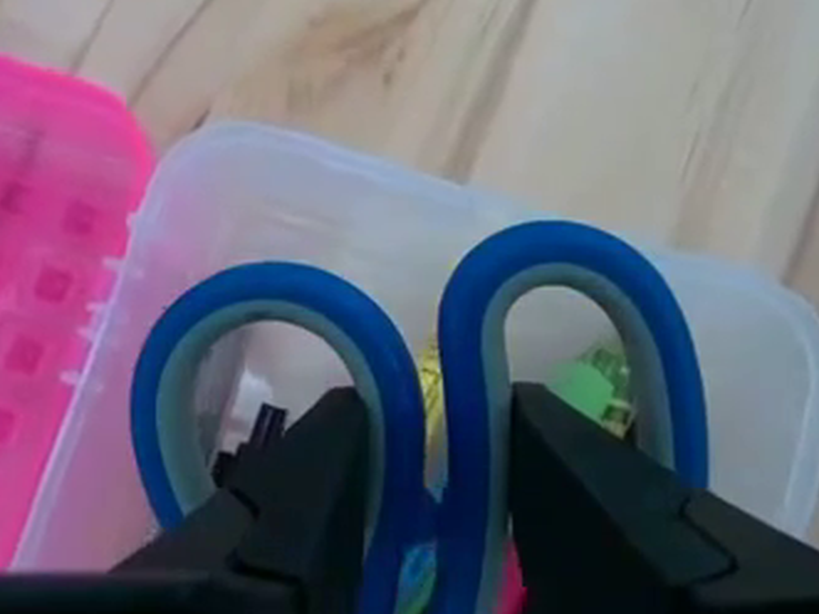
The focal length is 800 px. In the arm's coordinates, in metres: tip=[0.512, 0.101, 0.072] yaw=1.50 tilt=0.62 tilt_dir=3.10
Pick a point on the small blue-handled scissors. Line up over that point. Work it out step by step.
Small blue-handled scissors: at (548, 253)
Spot straight below the gripper: (442, 427)
Offset right in the picture: about 0.013 m
Offset up in the picture: about 0.020 m
Picture right, in the arm's axes = (cos(yaw), sin(yaw)) = (cos(1.50), sin(1.50)) = (0.071, 0.997)
Picture up, in the arm's axes = (-sin(yaw), cos(yaw)) = (-0.997, 0.071)
Move = offset right * picture right + offset up * picture up = 0.013 * (0.071, 0.997) + 0.020 * (-0.997, 0.071) = (-0.019, 0.014) m
Target = tip + move = (0.512, 0.101) + (-0.019, 0.014) = (0.493, 0.115) m
Length of the move = sqrt((-0.019)^2 + 0.014^2) = 0.024 m
Lined up before moving (within 0.02 m)? 0.024 >= 0.02, so no
